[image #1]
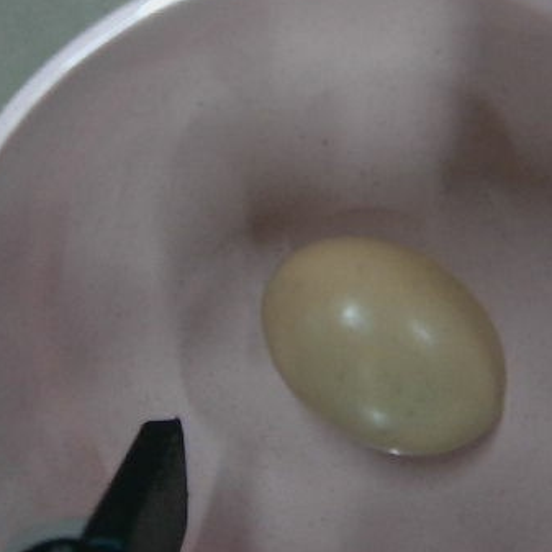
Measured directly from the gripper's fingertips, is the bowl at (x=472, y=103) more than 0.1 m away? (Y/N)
N
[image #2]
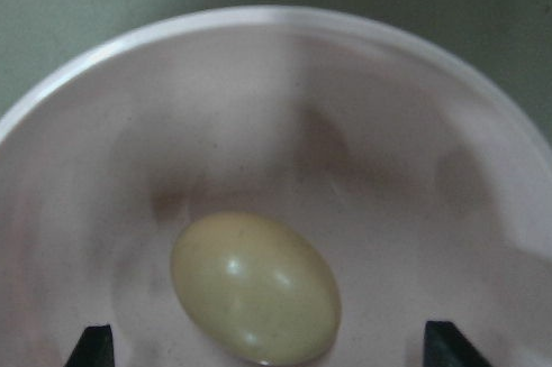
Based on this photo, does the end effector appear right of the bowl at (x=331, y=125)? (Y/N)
N
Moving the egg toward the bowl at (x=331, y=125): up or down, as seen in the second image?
up
